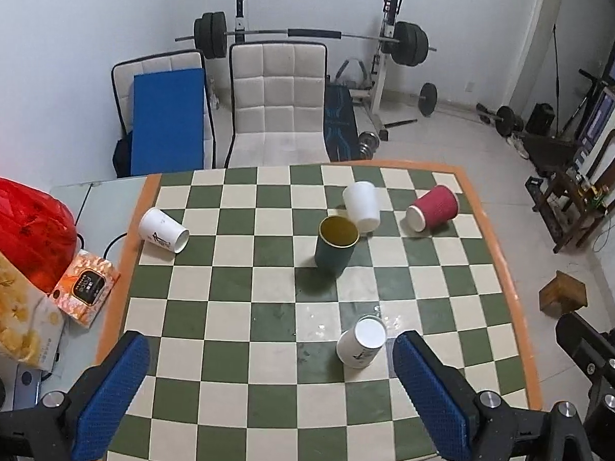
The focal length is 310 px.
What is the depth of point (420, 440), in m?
0.388
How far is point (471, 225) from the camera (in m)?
0.639
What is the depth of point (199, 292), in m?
0.552
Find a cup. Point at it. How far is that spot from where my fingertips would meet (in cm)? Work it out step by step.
Where the fingertips would meet: at (269, 324), depth ≈ 13.1 cm
Cup: at (158, 227), depth ≈ 56.6 cm
Ahead = object depth - fingertip depth = 56.6 - 13.1 = 43.5 cm
Right of the fingertips ≈ -21.0 cm
Down from the fingertips ≈ -6.4 cm
Distance = √(ahead² + right² + down²) = √(43.5² + (-21.0)² + (-6.4)²) = 48.7 cm
